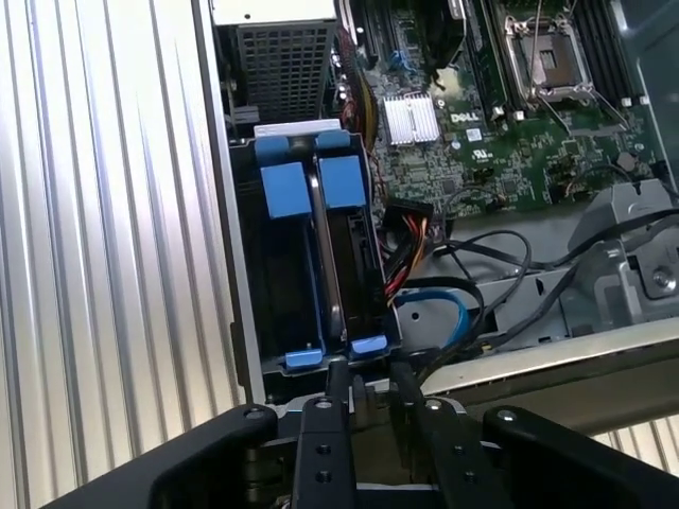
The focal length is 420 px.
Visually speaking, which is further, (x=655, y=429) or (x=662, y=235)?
(x=655, y=429)

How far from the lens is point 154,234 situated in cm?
35.3

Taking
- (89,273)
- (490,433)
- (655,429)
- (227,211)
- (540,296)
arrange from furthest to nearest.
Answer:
(655,429) → (89,273) → (540,296) → (227,211) → (490,433)

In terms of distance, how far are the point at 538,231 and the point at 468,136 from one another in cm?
11.0

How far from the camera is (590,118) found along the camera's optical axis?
0.404m

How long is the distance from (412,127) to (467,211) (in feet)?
0.289

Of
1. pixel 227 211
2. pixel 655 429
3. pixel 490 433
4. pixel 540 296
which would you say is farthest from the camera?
pixel 655 429

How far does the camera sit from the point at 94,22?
0.378 metres

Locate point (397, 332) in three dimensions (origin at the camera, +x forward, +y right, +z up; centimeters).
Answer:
(20.5, 2.8, -3.6)

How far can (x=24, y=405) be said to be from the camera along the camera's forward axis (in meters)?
0.316

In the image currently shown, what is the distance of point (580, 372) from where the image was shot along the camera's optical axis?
199 mm

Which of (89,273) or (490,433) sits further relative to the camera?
(89,273)

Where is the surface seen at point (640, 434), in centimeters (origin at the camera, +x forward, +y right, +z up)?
(37.5, 27.1, -15.8)

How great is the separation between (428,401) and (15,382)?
0.343 metres

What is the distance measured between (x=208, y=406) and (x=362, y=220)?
22.1 centimetres

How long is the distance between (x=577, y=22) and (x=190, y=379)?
19.66 inches

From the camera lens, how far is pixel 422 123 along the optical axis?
0.368m

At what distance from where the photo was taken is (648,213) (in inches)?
11.24

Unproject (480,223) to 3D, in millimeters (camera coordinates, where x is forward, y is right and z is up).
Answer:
(381, 127, 33)

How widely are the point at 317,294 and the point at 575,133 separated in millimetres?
328

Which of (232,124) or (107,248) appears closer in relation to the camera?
(232,124)

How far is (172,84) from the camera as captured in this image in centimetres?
37.9

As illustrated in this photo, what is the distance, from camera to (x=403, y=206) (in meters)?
0.207
